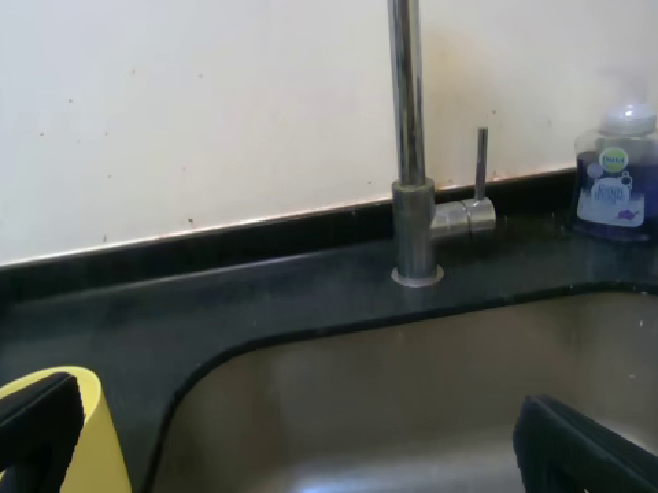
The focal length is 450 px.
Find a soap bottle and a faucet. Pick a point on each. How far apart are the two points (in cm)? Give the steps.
Soap bottle: at (627, 151), depth ≈ 43.5 cm
Faucet: at (457, 219), depth ≈ 41.6 cm
Offset in the image plane ≈ 18.7 cm
Depth offset = 43.5 - 41.6 = 1.9 cm
Distance = √(offset in the image plane² + depth offset²) = √(18.7² + 1.9²) = 18.8 cm
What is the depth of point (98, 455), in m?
0.220
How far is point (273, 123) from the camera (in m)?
0.461
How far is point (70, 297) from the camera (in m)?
0.509
